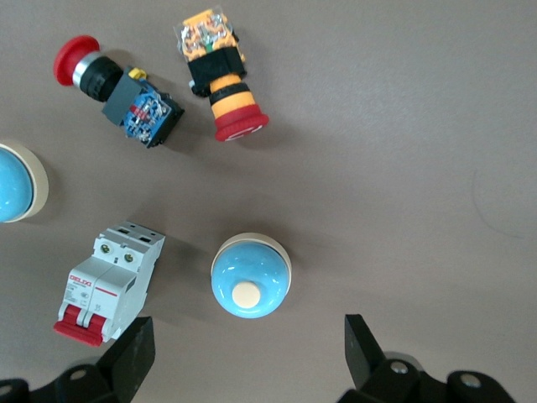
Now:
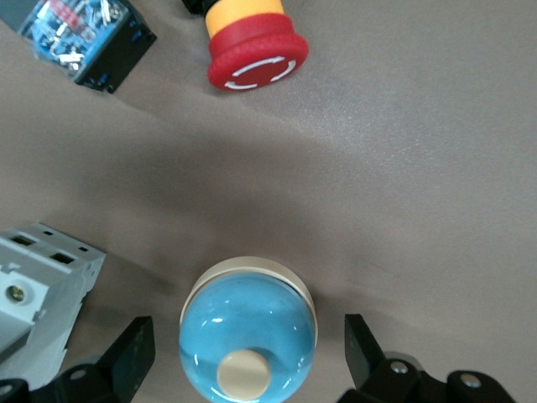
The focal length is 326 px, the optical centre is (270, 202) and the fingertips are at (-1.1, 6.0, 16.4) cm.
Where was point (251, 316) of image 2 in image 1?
[249, 264]
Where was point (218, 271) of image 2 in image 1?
[231, 242]
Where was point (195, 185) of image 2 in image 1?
[213, 193]
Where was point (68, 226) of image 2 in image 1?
[143, 221]
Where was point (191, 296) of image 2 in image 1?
[216, 257]
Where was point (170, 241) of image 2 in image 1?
[202, 226]
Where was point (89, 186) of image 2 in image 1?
[153, 197]
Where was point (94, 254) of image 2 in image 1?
[159, 237]
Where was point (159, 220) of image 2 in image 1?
[194, 214]
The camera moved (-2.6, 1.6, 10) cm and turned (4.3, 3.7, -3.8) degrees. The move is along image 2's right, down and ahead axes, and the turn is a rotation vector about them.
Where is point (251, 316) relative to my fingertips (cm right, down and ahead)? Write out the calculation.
In image 1: (249, 264)
Lens distortion: small
Corrected for the turn = (249, 264) rotated by (-4.3, -3.7, 3.8) degrees = (222, 288)
Disparity in x = 222 - 251 = -29 px
Pixels from centre = 222 - 270 = -48 px
Depth = (focal length · move right - pixels from centre · move ahead) / disparity = (326 · (-2.6) - (-48) · 10) / (-29) = (-847.6 - (-480)) / (-29) = -367.6 / (-29) = 12.7 cm
Right of the camera = (x - centre x) · depth / focal length = (251 - 270) · 12.7 / 326 = -0.7 cm
Down from the camera = (y - centre y) · depth / focal length = (316 - 202) · 12.7 / 326 = 4.4 cm
Offset = (right, down, depth) - fingertips = (-0.7, 4.4, 12.7) - (-1.1, 6.0, 16.4) = (0.4, -1.6, -3.7) cm
Between the fingers? no
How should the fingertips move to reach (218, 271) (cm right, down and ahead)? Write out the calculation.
In image 1: (231, 242)
Lens distortion: small
Corrected for the turn = (231, 242) rotated by (-4.3, -3.7, 3.8) degrees = (205, 264)
Disparity in x = 205 - 218 = -13 px
Pixels from centre = 205 - 270 = -65 px
Depth = (focal length · move right - pixels from centre · move ahead) / disparity = (326 · (-2.6) - (-65) · 10) / (-13) = (-847.6 - (-650)) / (-13) = -197.6 / (-13) = 15.2 cm
Right of the camera = (x - centre x) · depth / focal length = (218 - 270) · 15.2 / 326 = -2.4 cm
Down from the camera = (y - centre y) · depth / focal length = (271 - 202) · 15.2 / 326 = 3.2 cm
Offset = (right, down, depth) - fingertips = (-2.4, 3.2, 15.2) - (-1.1, 6.0, 16.4) = (-1.3, -2.8, -1.2) cm
Between the fingers? no
